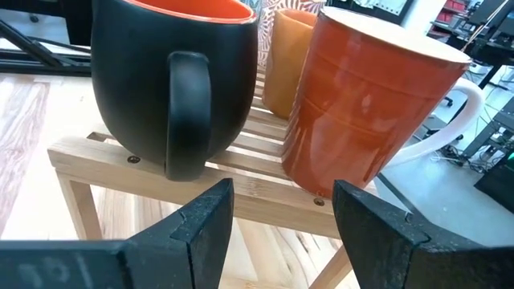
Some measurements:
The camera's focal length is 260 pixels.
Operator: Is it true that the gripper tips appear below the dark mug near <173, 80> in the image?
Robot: Yes.
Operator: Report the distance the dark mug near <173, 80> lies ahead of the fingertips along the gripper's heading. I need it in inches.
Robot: 0.9 in.
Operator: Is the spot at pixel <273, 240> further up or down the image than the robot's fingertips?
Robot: Down.
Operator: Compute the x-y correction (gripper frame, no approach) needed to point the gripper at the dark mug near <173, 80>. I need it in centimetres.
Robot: 5.0 cm left, then 4.2 cm up.
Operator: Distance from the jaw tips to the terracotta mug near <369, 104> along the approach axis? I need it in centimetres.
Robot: 5.6 cm.
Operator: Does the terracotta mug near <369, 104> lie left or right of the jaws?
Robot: Right.
